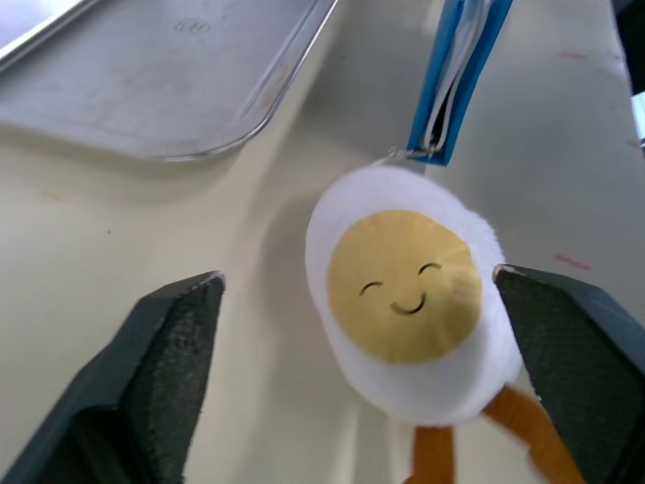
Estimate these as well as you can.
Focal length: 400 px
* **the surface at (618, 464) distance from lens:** 63 millimetres.
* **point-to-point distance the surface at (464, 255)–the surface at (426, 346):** 32 millimetres.
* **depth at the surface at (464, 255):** 125 millimetres.
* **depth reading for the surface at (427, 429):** 139 millimetres.
